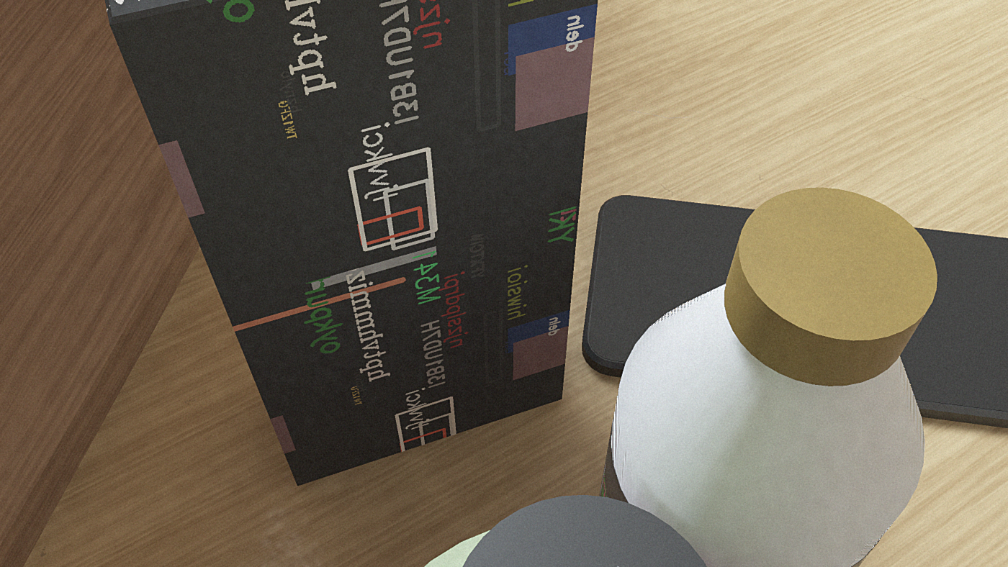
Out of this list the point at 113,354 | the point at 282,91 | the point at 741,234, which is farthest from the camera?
the point at 113,354

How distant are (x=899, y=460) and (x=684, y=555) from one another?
8.0cm

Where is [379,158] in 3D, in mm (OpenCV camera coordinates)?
(-26, -26, 201)

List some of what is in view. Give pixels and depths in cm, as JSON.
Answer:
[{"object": "bottle", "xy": [783, 391], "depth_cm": 15.7}]

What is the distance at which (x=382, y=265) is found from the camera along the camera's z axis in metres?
0.23

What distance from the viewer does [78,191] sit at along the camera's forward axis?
0.35 m

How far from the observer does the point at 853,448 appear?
6.36 inches

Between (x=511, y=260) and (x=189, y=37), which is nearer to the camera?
(x=189, y=37)

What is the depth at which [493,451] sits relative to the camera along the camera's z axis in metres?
0.30

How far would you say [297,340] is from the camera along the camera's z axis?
0.785ft

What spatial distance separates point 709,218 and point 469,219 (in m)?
0.15

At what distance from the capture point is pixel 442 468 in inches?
11.83

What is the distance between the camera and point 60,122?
0.37m

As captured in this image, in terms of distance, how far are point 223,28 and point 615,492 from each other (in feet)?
0.39

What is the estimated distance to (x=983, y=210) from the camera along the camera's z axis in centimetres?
36.3

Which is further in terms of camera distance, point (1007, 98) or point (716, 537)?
point (1007, 98)

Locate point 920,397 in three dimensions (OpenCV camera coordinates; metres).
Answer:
(0.132, 0.036, 0.306)

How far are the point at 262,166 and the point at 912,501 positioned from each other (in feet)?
0.72
